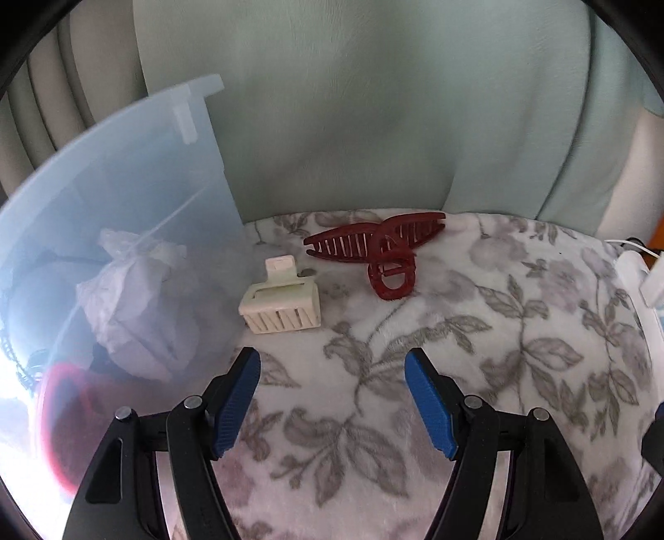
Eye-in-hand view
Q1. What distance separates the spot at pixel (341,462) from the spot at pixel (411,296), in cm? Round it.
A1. 13 cm

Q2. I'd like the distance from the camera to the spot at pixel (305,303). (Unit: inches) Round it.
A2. 7 in

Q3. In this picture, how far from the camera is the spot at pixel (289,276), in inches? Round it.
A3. 8 in

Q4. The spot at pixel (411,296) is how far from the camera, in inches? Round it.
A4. 8 in

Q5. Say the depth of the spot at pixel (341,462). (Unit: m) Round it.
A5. 0.12 m

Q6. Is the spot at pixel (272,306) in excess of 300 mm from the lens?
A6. No

